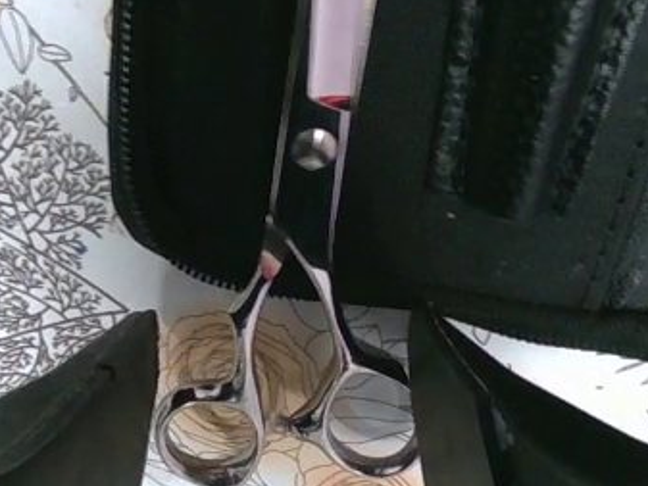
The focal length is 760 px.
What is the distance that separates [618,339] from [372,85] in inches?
2.49

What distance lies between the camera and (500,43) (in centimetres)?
11.7

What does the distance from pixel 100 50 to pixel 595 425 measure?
0.333ft

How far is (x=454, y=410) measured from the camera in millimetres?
106

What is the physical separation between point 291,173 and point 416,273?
1.20 inches

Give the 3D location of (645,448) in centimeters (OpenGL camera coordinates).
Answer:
(3.5, -2.2, -8.4)

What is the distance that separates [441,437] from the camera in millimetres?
115

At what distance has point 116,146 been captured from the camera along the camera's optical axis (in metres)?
0.131

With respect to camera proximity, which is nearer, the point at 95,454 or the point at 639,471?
the point at 639,471

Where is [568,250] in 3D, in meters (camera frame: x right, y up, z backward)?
(0.042, -0.001, -0.134)

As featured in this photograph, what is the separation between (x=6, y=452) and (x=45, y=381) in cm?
2.6

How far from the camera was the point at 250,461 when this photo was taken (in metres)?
0.165

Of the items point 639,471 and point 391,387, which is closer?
point 639,471

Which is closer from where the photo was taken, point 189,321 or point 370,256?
point 370,256

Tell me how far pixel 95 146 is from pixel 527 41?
81 millimetres

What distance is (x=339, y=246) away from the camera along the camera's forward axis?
13.8 cm

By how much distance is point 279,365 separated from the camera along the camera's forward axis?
0.161 m

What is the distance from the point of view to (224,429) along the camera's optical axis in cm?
16.6

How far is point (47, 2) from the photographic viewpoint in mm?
132

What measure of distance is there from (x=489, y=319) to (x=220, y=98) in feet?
0.204

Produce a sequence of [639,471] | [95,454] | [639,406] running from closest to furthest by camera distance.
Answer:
[639,471]
[95,454]
[639,406]

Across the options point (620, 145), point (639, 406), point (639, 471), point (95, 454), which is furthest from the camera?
point (639, 406)

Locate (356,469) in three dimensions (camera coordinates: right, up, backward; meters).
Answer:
(0.007, -0.050, -0.168)
